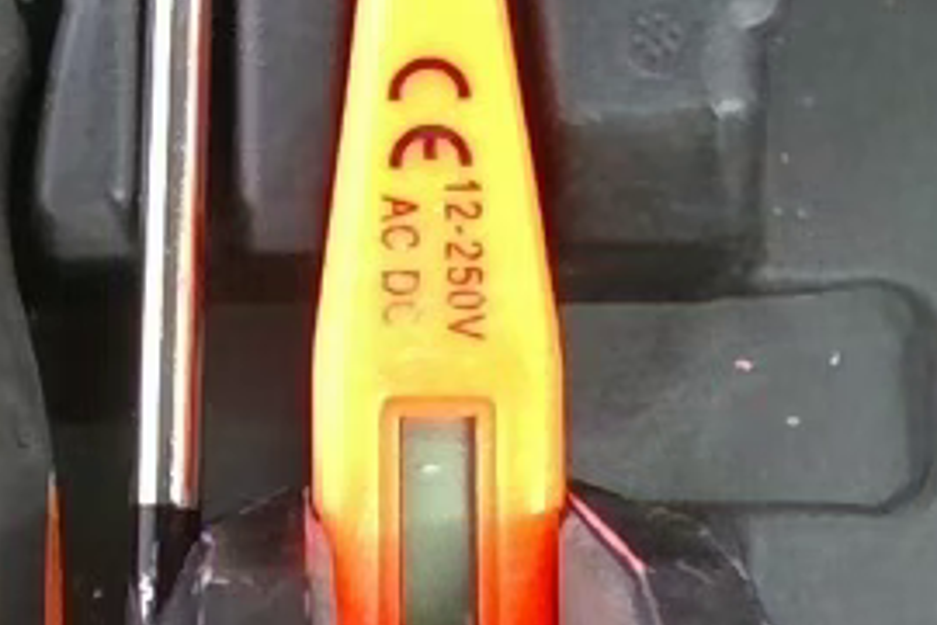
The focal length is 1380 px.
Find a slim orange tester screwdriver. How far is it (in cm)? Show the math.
Position in the image: (435, 335)
Edge pixels: (316, 428), (562, 425)
Apparent size = √((562 − 316)² + (428 − 425)²) = 246 px
Physical size ≈ 1.7 cm
Depth = focal length × physical size ÷ apparent size = 1380 × 1.7 ÷ 246 = 9.5 cm
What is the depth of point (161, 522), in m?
0.10
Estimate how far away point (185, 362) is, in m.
0.10
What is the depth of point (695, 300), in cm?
11.3
